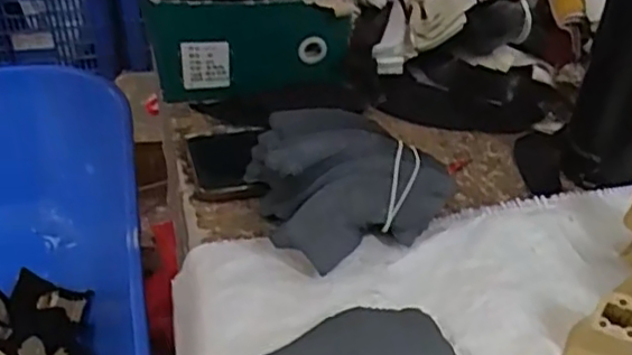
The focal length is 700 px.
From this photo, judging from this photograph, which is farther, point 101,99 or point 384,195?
point 101,99

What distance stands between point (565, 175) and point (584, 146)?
3.4 cm

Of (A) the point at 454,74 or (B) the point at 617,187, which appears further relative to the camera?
(A) the point at 454,74

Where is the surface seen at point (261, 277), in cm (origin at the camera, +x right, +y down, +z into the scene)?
(-3.5, 6.5, 45.7)

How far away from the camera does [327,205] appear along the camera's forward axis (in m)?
0.46

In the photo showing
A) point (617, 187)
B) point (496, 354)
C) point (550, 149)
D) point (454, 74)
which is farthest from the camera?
point (454, 74)

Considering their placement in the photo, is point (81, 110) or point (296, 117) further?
point (81, 110)

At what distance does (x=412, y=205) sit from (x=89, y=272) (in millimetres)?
457

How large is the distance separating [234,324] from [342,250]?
0.09 m

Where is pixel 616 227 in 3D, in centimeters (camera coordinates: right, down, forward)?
(22.1, 3.7, 50.9)

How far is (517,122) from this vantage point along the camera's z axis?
2.104 ft

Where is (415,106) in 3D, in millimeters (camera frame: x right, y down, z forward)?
(91, -65, 644)

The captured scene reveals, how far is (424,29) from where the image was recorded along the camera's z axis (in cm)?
71.6

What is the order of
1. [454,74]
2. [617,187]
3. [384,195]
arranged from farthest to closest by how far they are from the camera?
[454,74]
[617,187]
[384,195]

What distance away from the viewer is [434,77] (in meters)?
0.68

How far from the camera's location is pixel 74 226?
0.84 m

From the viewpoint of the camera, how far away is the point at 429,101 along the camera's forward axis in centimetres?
64.7

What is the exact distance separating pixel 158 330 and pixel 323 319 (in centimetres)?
63.0

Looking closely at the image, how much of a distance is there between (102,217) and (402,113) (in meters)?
0.40

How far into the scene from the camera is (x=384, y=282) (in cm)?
46.9

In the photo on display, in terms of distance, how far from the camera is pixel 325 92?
2.138ft

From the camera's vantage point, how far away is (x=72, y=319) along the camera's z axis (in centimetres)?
71.4

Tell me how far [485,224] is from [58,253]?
539 mm
